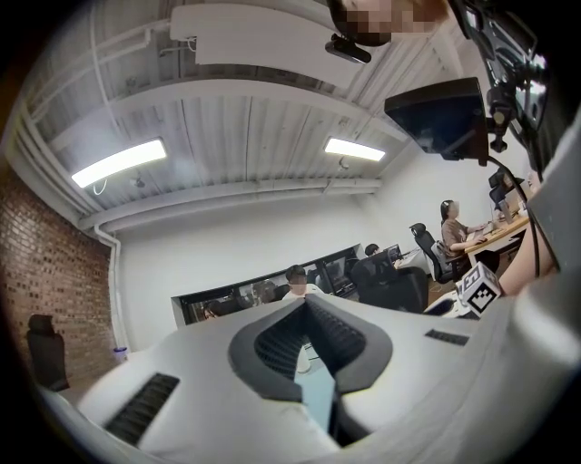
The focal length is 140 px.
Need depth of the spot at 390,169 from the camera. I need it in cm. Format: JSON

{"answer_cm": 232}

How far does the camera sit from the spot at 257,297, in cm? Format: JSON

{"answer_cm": 189}

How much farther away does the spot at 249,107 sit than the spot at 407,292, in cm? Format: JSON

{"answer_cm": 59}

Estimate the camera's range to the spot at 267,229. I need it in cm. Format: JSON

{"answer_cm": 222}

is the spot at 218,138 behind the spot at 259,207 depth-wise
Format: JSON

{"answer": false}

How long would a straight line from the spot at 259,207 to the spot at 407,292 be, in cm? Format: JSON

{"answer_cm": 226}

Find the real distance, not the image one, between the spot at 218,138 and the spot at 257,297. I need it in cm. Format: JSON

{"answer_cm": 220}

